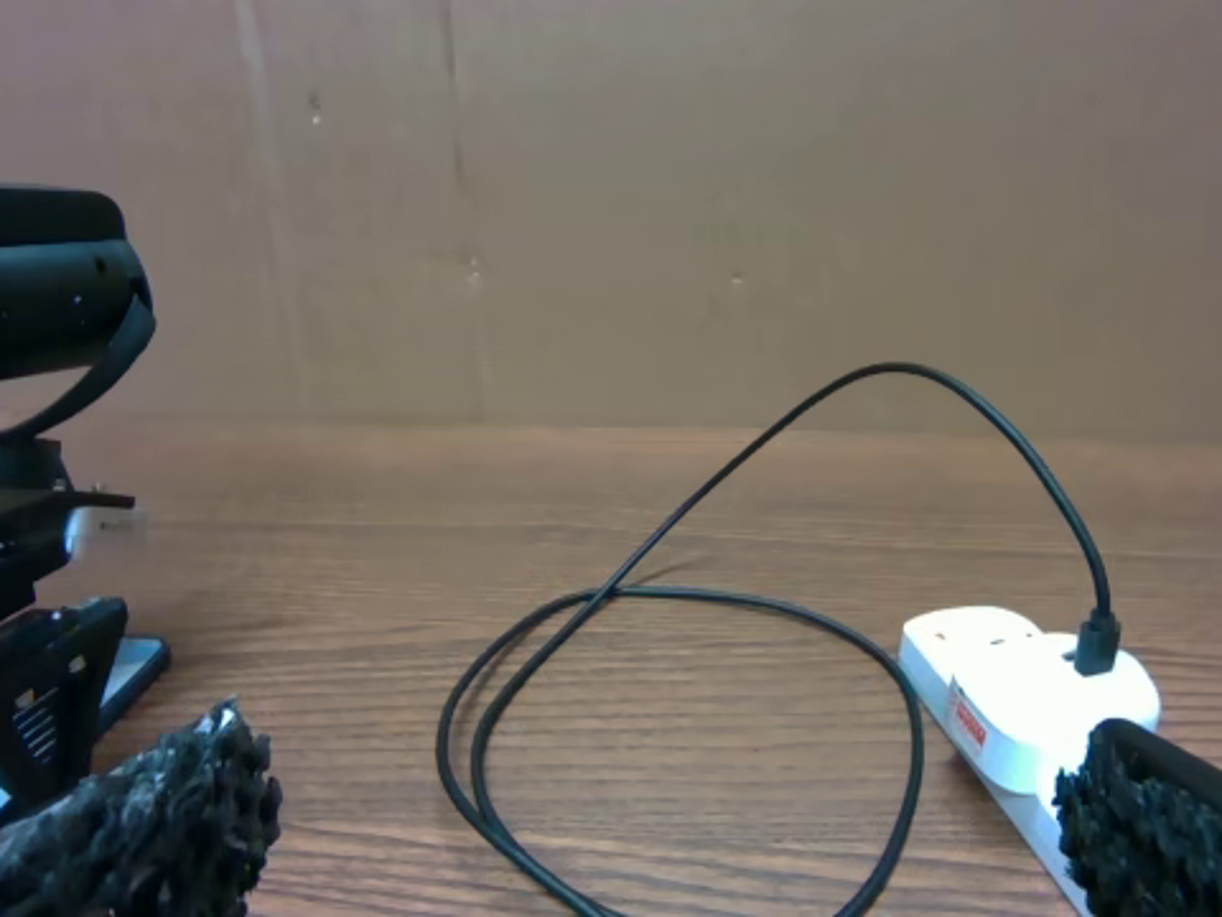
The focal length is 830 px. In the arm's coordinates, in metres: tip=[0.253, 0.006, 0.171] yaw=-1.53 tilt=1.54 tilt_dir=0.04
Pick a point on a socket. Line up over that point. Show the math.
Socket: pixel (1011, 701)
Where the gripper would land: below the image
Offset right in the image ≈ 0.117 m
Offset up in the image ≈ 0.153 m
Image right, in the arm's axes = (cos(yaw), sin(yaw)) = (cos(-1.53), sin(-1.53)) = (0.041, -0.999)
Image up, in the arm's axes = (-sin(yaw), cos(yaw)) = (0.999, 0.041)
Move = offset right * image right + offset up * image up = 0.117 * (0.041, -0.999) + 0.153 * (0.999, 0.041) = (0.158, -0.111) m
New position = tip + move = (0.253, 0.006) + (0.158, -0.111) = (0.411, -0.105) m
Distance to move = sqrt(0.158^2 + (-0.111)^2) = 0.193 m
Lined up before the move (within 0.02 m)? 0.193 >= 0.02, so no
